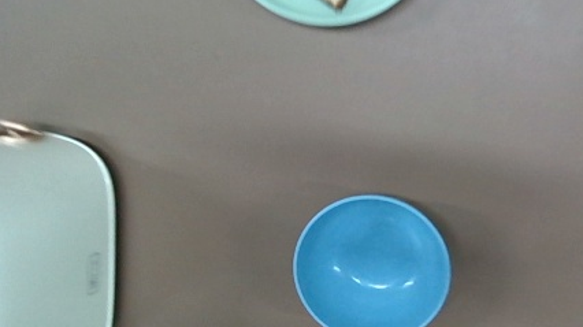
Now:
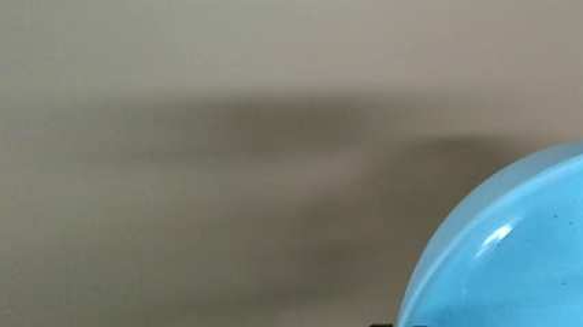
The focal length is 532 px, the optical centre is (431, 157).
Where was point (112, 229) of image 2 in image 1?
[446, 223]
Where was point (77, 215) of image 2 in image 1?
[433, 213]
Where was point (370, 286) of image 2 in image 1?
[558, 286]
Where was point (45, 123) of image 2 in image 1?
[434, 169]
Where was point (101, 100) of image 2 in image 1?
[461, 163]
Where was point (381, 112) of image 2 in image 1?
out of view
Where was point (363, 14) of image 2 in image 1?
out of view
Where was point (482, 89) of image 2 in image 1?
out of view
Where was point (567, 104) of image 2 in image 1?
out of view
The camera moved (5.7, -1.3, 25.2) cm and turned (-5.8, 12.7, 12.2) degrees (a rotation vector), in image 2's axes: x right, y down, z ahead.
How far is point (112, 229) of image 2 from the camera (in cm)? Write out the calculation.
Match in image 1: (446, 223)
Lens distortion: small
Without the rotation = (446, 223) rotated by (5.8, -12.7, -12.2) degrees = (336, 178)
Shift in x = 336 - 112 = 224 px
Pixels from centre = 336 - 431 = -95 px
Depth = (focal length · move right - pixels from centre · move ahead) / shift = (532 · 5.7 - (-95) · 25.2) / 224 = (3032.4 - (-2394)) / 224 = 5426.4 / 224 = 24.2 cm
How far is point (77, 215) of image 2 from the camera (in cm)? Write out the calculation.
Match in image 1: (433, 213)
Lens distortion: small
Without the rotation = (433, 213) rotated by (5.8, -12.7, -12.2) degrees = (321, 171)
Shift in x = 321 - 77 = 244 px
Pixels from centre = 321 - 431 = -110 px
Depth = (focal length · move right - pixels from centre · move ahead) / shift = (532 · 5.7 - (-110) · 25.2) / 244 = (3032.4 - (-2772)) / 244 = 5804.4 / 244 = 23.8 cm
